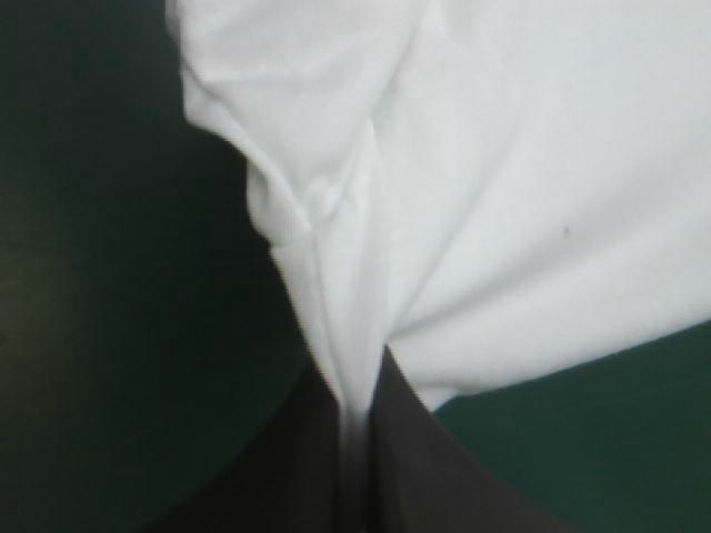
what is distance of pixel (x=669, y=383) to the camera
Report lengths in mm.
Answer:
211
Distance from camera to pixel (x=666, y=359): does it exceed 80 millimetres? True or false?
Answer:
true
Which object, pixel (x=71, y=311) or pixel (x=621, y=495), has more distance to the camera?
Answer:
pixel (x=621, y=495)
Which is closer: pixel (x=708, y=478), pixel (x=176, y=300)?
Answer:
pixel (x=176, y=300)
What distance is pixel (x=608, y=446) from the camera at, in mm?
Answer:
211
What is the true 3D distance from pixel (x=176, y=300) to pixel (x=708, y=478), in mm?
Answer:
218
